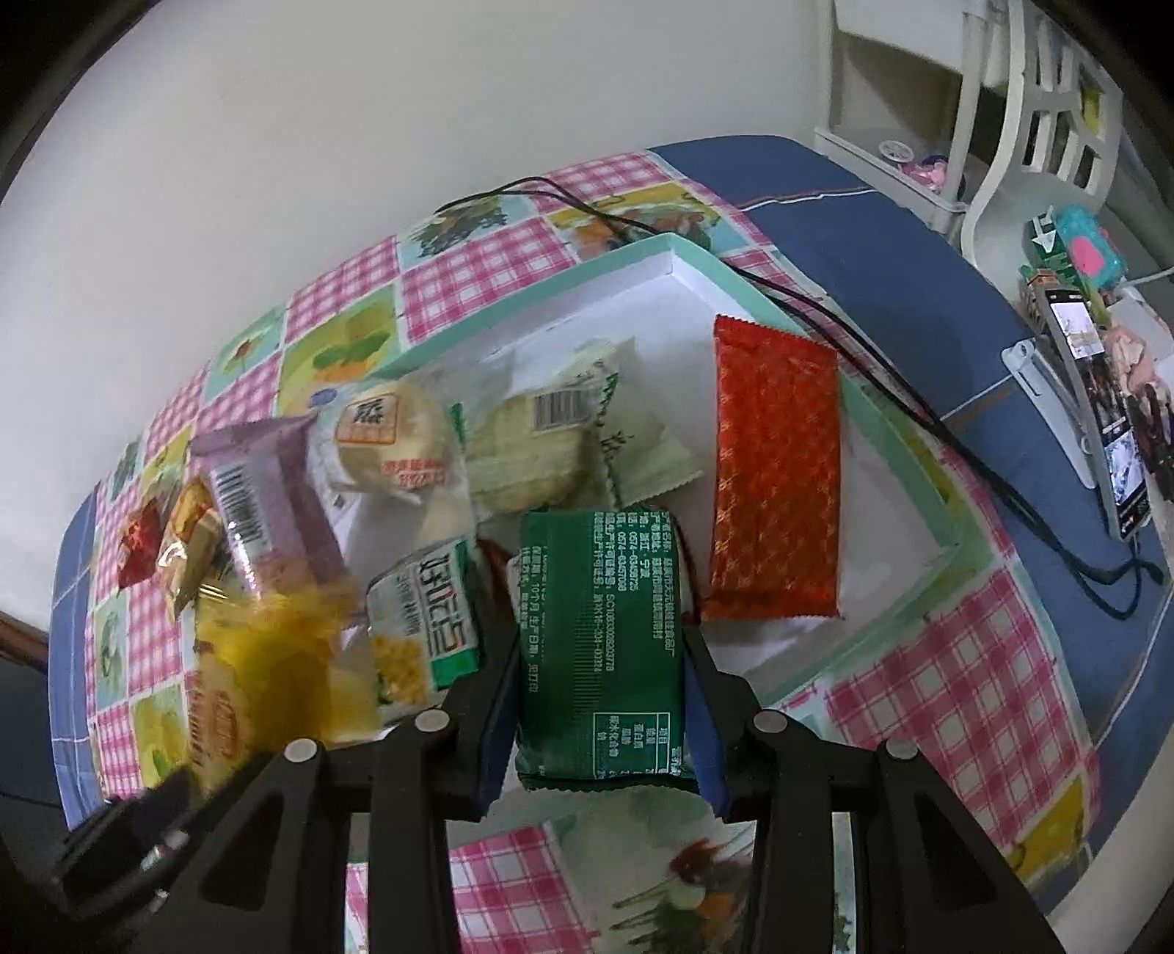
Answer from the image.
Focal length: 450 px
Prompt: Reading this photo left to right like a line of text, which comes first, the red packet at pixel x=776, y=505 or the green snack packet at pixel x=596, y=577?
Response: the green snack packet

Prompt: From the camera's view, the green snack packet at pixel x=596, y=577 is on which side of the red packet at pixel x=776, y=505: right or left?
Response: left

